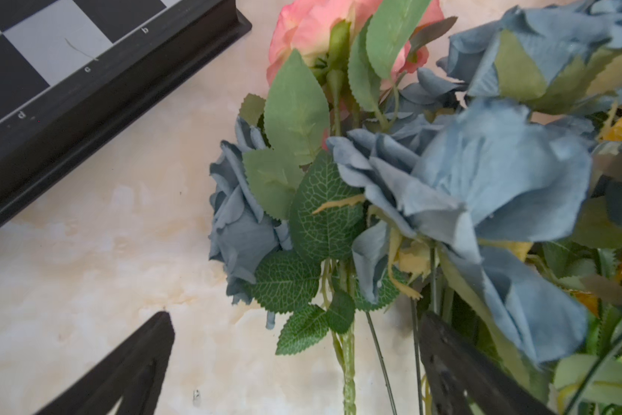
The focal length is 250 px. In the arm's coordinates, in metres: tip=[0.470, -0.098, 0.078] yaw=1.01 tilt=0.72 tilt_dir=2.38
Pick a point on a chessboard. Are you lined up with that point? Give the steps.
Chessboard: pixel (68, 44)
Spot straight below the gripper: (286, 309)
Offset right in the image ≈ -0.114 m
Offset up in the image ≈ 0.123 m
Image right, in the arm's axes = (cos(yaw), sin(yaw)) = (cos(1.01), sin(1.01)) = (0.532, 0.847)
Image up, in the arm's axes = (-sin(yaw), cos(yaw)) = (-0.847, 0.532)
Move = offset right × image right + offset up × image up = -0.114 × (0.532, 0.847) + 0.123 × (-0.847, 0.532) = (-0.165, -0.031) m
Target = tip + move = (0.470, -0.098) + (-0.165, -0.031) = (0.305, -0.129) m
Distance to move = √((-0.165)² + (-0.031)²) = 0.168 m
Lined up (within 0.02 m)? 0.168 ≥ 0.02, so no
